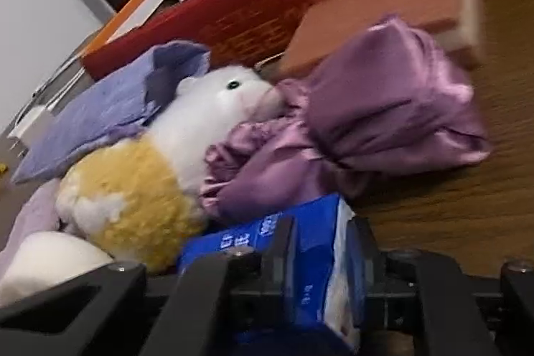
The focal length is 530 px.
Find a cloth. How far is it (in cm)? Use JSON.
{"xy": [385, 105], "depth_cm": 18.1}
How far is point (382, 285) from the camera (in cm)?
9.9
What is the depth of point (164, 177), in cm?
22.1
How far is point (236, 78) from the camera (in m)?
0.255
